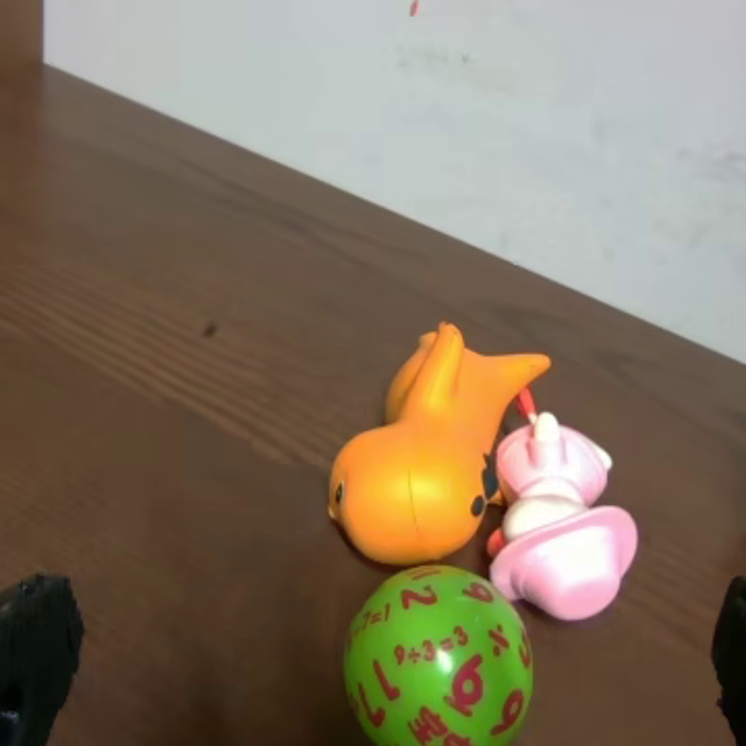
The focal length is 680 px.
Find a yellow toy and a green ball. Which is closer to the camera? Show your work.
Yellow toy: pixel (407, 504), depth: about 27.5 cm
Green ball: pixel (438, 655), depth: about 21.4 cm
Depths: 21.4 < 27.5
Answer: green ball
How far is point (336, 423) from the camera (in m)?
0.38
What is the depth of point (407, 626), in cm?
22.0
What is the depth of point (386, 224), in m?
0.60
